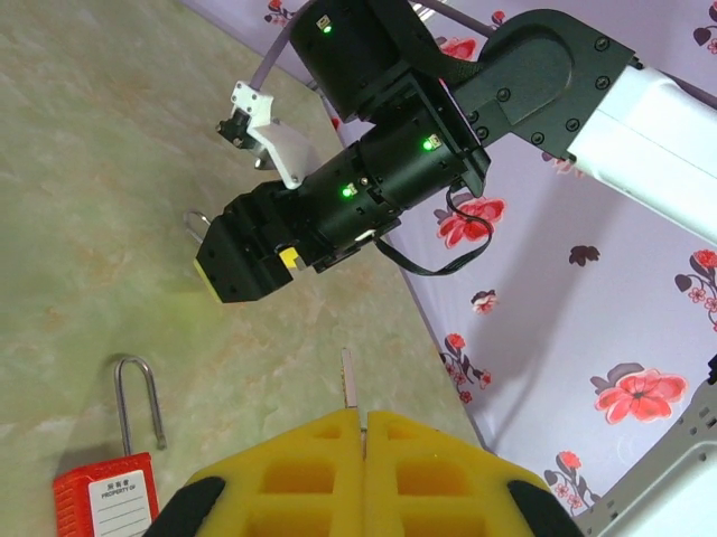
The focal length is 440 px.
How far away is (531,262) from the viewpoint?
69.9 centimetres

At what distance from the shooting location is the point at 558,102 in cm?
22.5

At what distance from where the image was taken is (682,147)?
22.1 cm

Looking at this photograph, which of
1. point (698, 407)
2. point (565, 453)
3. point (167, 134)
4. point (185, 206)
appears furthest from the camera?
point (565, 453)

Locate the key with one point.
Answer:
(351,379)

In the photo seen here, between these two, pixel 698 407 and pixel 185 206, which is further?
pixel 185 206

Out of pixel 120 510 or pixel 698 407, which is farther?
pixel 698 407

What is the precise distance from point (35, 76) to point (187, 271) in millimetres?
169

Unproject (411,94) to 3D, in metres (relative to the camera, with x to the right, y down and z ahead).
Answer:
(0.030, -0.097, 0.244)

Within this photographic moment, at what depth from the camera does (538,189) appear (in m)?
0.695

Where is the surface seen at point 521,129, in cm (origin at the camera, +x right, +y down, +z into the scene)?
(8.7, -7.5, 23.5)

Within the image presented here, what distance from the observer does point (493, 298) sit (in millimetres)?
724

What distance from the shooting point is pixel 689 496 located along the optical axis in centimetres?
28.8

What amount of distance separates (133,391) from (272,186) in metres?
0.149

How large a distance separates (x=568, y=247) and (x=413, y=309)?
0.257 meters

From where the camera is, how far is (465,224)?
745 mm

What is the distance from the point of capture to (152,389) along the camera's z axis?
10.54 inches

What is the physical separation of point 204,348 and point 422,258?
20.46 inches
